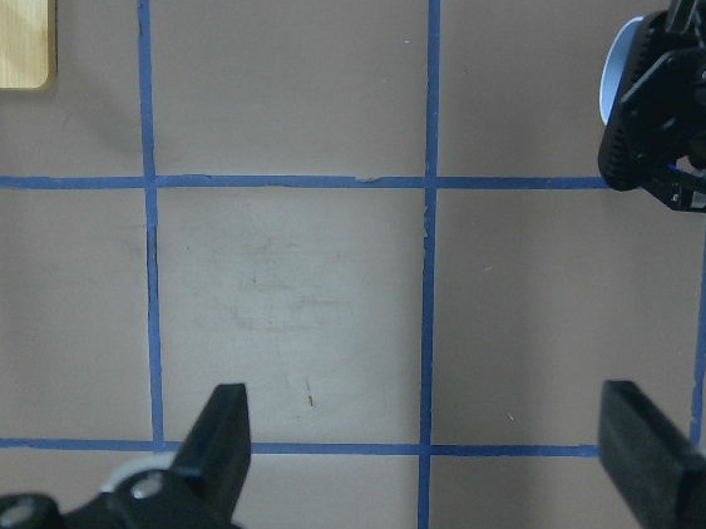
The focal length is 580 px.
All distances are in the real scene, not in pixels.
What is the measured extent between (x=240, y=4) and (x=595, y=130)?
1.042 ft

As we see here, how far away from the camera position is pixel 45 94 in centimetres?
50.1

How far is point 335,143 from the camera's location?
19.44 inches

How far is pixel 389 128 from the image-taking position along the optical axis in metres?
0.49

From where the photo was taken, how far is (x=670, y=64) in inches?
10.61

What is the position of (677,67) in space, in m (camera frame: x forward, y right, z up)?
(0.269, 0.155, 0.094)

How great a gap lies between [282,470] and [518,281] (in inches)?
10.62

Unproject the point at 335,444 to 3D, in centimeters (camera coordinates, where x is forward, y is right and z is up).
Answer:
(52.3, -1.5, -16.1)

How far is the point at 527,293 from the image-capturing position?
50.5 cm

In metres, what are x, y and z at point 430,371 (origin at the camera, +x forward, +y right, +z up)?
(0.513, 0.069, -0.095)

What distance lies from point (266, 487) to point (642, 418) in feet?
1.51

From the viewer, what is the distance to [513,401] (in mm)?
513

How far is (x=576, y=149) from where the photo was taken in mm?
486

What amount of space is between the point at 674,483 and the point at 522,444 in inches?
17.01

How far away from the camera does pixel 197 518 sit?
0.10 meters

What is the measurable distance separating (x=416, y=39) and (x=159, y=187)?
25.4 cm

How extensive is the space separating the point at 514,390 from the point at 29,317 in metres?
0.43

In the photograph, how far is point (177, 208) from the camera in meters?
0.51
